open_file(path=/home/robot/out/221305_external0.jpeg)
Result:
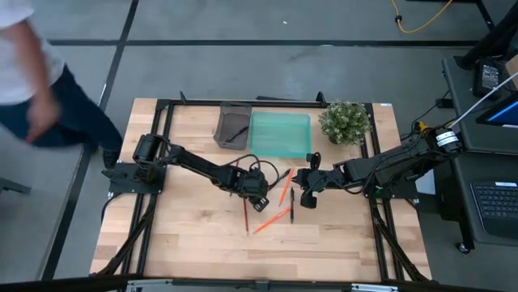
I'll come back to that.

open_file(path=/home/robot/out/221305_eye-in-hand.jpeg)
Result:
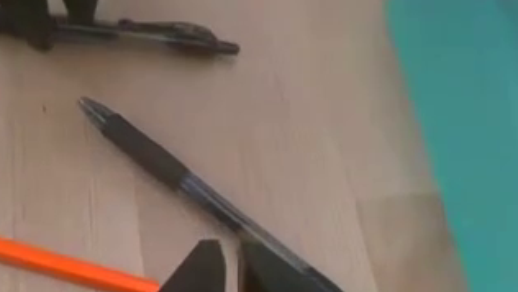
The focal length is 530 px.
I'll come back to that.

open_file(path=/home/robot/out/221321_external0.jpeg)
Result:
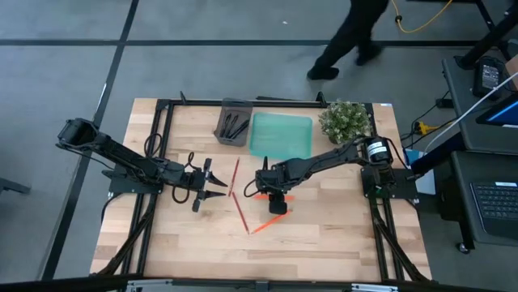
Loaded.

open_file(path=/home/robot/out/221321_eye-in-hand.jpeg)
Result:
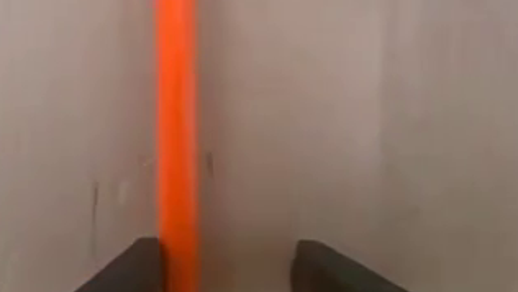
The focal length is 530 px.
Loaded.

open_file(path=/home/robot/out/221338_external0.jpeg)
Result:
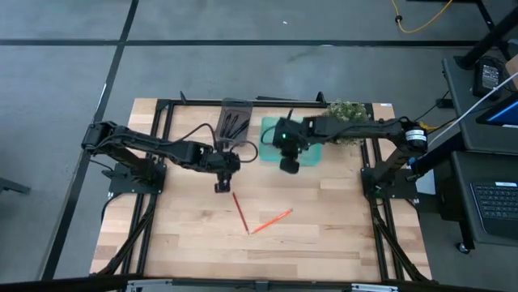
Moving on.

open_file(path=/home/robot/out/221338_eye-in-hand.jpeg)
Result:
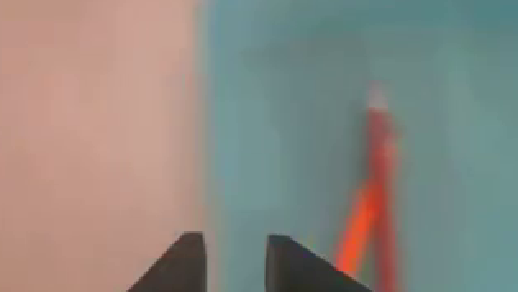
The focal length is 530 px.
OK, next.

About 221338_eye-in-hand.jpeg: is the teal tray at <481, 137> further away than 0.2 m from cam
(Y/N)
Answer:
Y
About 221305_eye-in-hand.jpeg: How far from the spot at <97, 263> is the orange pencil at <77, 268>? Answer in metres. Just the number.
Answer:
0.009
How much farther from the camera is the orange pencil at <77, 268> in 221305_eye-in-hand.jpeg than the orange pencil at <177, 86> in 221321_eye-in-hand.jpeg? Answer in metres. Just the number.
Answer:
0.082
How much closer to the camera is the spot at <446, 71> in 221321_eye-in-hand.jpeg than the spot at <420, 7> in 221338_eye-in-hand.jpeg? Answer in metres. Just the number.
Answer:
0.158
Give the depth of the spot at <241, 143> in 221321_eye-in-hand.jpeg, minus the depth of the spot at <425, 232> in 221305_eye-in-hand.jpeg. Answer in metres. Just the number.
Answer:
-0.134
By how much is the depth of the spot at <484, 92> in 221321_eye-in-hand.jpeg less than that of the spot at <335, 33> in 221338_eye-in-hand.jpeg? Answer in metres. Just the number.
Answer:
0.149
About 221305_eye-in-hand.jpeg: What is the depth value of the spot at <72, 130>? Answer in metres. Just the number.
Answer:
0.214
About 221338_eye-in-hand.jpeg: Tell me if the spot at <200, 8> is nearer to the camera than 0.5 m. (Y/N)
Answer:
Y
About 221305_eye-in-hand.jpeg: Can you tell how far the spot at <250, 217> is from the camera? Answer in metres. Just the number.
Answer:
0.221
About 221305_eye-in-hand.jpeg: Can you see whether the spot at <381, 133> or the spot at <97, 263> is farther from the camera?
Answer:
spot at <381, 133>
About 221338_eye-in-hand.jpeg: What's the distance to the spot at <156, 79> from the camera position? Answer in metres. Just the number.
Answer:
0.243
